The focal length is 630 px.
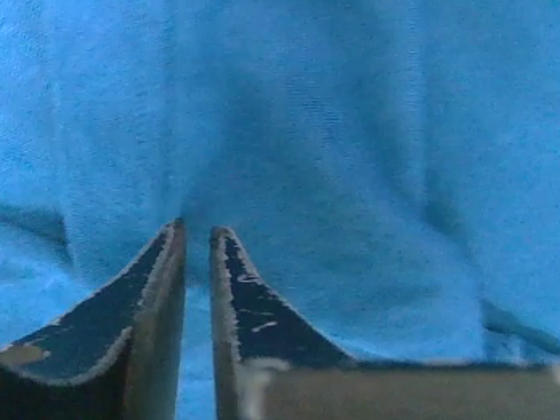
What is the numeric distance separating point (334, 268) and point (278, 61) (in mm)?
56

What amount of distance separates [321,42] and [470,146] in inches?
1.99

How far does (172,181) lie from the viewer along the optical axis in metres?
0.145

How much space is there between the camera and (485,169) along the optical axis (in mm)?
163

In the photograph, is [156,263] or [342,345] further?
[342,345]

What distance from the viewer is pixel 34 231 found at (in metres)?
0.150

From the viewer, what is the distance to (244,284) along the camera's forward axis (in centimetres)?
10.5

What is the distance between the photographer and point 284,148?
0.462ft

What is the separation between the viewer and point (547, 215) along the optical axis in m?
0.176

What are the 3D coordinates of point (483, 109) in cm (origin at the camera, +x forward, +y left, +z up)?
(15.2, -4.8, 2.4)

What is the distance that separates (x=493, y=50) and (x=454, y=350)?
81 millimetres

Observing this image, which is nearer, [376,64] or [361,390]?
[361,390]

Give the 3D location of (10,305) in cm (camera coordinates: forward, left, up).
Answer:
(15.6, 6.8, -2.4)

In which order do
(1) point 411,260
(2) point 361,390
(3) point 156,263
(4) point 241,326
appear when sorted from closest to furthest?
(2) point 361,390 < (4) point 241,326 < (3) point 156,263 < (1) point 411,260

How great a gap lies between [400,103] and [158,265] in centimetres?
6.9

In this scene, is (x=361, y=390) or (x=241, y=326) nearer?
(x=361, y=390)

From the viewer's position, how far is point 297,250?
0.516 feet

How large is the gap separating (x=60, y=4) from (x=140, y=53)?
19 mm

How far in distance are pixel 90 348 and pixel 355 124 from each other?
86 millimetres

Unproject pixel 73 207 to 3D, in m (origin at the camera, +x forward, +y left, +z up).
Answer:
(0.144, 0.049, 0.001)

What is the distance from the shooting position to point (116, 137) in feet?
0.449

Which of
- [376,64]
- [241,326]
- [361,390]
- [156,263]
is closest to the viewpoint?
[361,390]

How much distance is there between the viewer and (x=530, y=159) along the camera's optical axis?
0.164m
